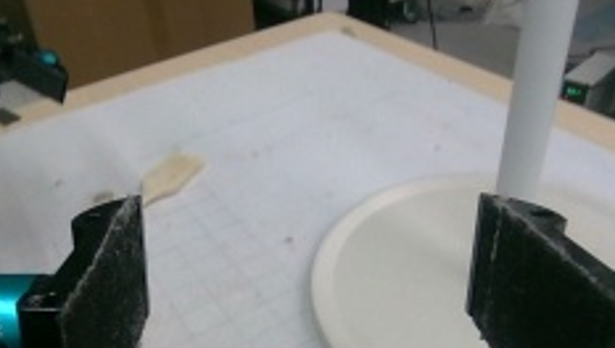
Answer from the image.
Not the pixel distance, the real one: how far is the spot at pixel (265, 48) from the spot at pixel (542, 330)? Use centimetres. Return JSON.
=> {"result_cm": 65.3}
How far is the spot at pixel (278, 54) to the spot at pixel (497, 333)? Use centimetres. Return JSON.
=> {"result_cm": 57.2}
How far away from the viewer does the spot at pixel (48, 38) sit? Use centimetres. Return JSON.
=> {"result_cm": 176.8}
